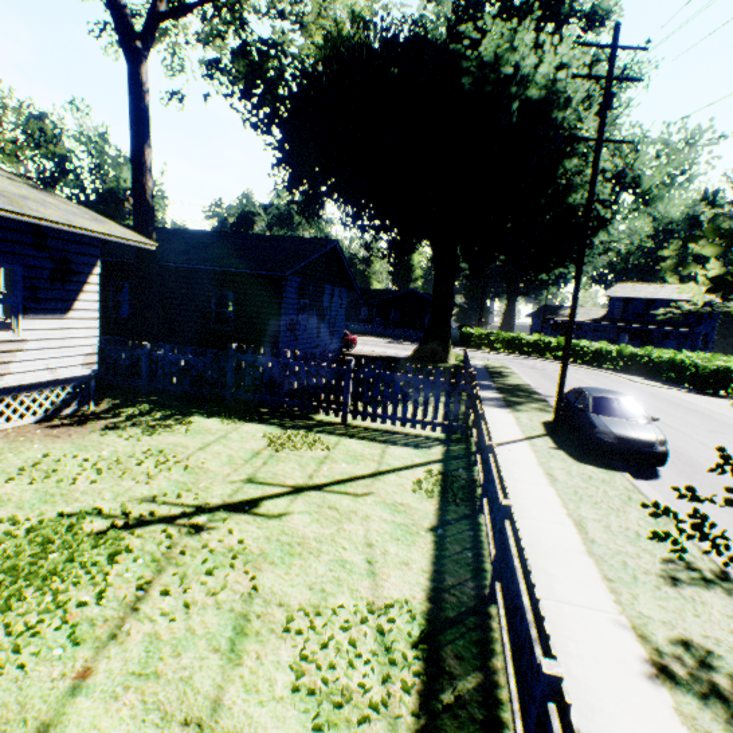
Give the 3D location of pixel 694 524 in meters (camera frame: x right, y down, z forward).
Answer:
(1.53, 0.73, 1.99)

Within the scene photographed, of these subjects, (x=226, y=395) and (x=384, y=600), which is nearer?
(x=384, y=600)

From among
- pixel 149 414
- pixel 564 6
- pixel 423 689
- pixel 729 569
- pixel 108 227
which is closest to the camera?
pixel 423 689

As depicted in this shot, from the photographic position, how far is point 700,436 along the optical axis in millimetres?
15480

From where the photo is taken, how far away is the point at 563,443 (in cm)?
1245

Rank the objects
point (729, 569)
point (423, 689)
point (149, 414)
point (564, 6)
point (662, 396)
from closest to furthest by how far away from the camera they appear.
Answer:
1. point (423, 689)
2. point (729, 569)
3. point (149, 414)
4. point (662, 396)
5. point (564, 6)

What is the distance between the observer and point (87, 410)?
449 inches

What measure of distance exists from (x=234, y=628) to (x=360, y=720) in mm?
1618

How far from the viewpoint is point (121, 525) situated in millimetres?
6233

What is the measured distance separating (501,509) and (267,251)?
1654 centimetres

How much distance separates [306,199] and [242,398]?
2066 centimetres

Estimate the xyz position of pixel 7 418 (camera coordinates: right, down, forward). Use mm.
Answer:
(-8566, 1236, 10357)

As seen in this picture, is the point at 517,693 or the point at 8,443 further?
the point at 8,443

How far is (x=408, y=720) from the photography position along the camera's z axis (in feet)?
12.1

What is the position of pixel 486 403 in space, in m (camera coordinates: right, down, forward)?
(4.89, 1.50, 17.40)

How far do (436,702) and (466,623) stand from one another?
1153 millimetres

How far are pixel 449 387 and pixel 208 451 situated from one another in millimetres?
6509

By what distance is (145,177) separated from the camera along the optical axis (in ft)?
48.9

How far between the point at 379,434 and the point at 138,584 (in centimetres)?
766

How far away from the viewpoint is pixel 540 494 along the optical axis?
8.56 m

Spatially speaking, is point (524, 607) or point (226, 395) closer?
point (524, 607)

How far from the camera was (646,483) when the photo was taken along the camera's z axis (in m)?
10.1

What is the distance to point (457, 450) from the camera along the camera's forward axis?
1121cm
